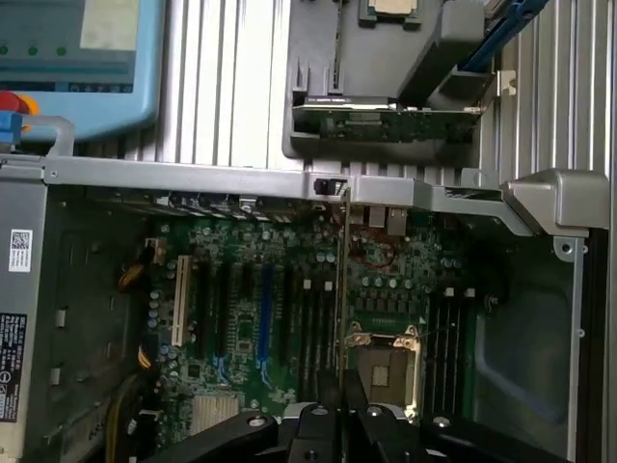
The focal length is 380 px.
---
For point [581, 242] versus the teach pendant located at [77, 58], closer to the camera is point [581, 242].
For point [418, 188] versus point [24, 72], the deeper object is point [24, 72].
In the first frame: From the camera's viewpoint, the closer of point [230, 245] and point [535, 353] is point [535, 353].
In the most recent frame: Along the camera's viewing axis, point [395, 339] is 37.3 centimeters out.
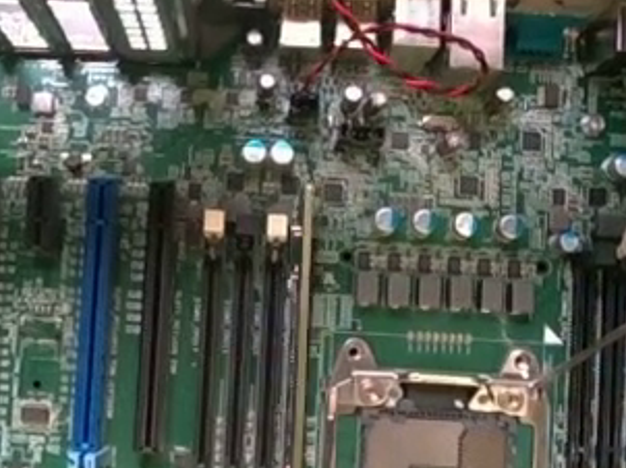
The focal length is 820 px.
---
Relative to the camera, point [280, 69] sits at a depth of 28.7 centimeters.
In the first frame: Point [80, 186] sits 26.3 centimeters from the camera.
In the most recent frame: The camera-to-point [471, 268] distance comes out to 28.5 centimeters.
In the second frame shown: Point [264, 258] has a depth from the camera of 27.8 centimeters.
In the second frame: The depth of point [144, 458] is 26.7 centimeters.
